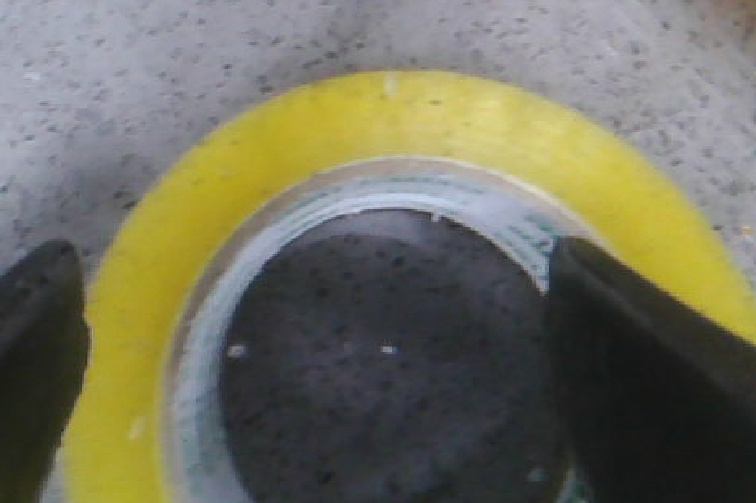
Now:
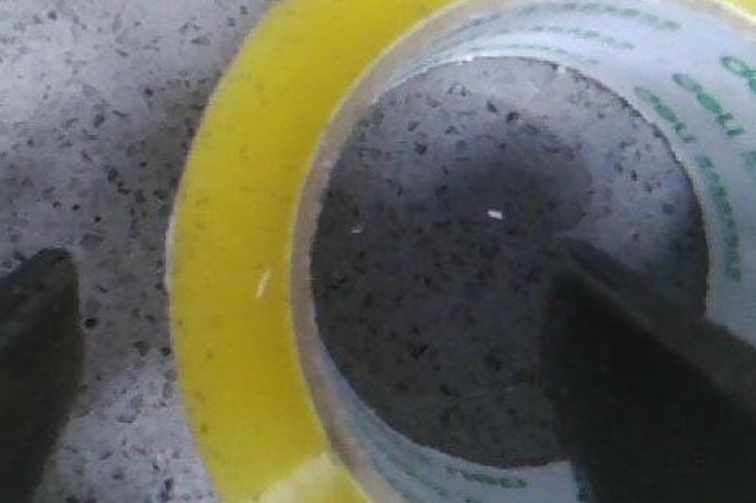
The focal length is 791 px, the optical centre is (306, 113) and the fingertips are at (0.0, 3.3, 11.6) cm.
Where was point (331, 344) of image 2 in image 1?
[247, 474]
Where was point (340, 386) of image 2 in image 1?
out of view
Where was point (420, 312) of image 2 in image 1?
[325, 443]
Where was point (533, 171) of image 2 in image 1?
[418, 309]
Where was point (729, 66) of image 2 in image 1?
[532, 223]
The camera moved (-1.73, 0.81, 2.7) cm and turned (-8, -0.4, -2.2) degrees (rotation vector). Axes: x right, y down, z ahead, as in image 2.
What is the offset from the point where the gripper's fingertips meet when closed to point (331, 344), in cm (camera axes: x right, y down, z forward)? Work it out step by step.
In image 1: (247, 474)
Lens distortion: small
Without the rotation = (247, 474) rotated by (8, 0.4, 2.2) degrees = (244, 345)
Disparity in x = 244 - 331 = -87 px
Pixels from centre = 244 - 306 = -62 px
Depth = (focal length * move right - pixels from centre * move ahead) / disparity = (791 * (-1.73) - (-62) * 2.7) / (-87) = (-1368.43 - (-167.4)) / (-87) = -1201.03 / (-87) = 13.8 cm
Right of the camera = (x - centre x) * depth / focal length = (331 - 306) * 13.8 / 791 = 0.4 cm
Down from the camera = (y - centre y) * depth / focal length = (344 - 113) * 13.8 / 791 = 4.0 cm
From the fingertips = (right, down, depth) - fingertips = (0.4, 4.0, 13.8) - (0.0, 3.3, 11.6) = (0.4, 0.7, 2.2) cm
Between the fingers? no
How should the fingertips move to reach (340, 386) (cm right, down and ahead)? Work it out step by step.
In image 1: out of view, so can't triangulate
Estimated depth ≈ 12.9 cm
Right of the camera = (x - centre x) * depth / focal length = (340 - 306) * 12.9 / 791 = 0.6 cm
Down from the camera = (y - centre y) * depth / focal length = (386 - 113) * 12.9 / 791 = 4.5 cm
From the fingertips = (right, down, depth) - fingertips = (0.6, 4.5, 12.9) - (0.0, 3.3, 11.6) = (0.6, 1.2, 1.3) cm
Between the fingers? maybe
